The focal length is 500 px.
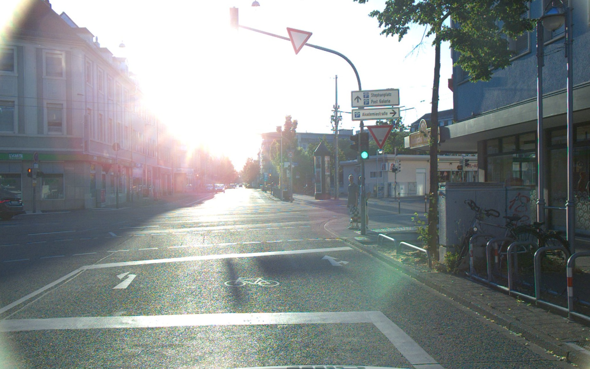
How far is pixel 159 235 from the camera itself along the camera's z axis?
1560 centimetres

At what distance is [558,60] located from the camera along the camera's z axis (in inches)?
516

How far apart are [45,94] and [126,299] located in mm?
31555

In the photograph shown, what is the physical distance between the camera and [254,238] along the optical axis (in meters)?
14.8

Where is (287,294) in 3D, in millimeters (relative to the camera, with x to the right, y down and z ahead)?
(-381, 3348, 15446)

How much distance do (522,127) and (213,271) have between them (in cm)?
922

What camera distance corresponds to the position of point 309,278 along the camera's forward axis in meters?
8.37

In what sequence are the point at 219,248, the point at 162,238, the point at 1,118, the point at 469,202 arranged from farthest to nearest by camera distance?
1. the point at 1,118
2. the point at 162,238
3. the point at 219,248
4. the point at 469,202

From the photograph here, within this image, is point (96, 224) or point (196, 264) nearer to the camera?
point (196, 264)

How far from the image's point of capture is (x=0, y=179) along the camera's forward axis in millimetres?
32616

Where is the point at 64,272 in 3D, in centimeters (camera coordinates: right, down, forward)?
(-429, 158, 905)

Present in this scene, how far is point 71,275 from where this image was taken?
854 centimetres

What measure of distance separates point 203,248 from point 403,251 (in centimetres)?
481

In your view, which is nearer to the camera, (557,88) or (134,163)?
(557,88)

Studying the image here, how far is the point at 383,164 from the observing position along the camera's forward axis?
159ft

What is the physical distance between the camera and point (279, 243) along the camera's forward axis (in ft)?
44.3

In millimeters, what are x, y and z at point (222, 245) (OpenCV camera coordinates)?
(-2014, 1583, 12949)

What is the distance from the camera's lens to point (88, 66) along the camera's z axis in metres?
36.9

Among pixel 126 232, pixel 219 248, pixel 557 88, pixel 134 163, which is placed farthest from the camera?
pixel 134 163

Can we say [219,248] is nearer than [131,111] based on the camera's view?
Yes

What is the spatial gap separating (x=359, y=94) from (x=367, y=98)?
27cm

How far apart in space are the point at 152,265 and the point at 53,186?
28.3 metres

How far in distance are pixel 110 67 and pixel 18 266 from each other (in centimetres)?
3459
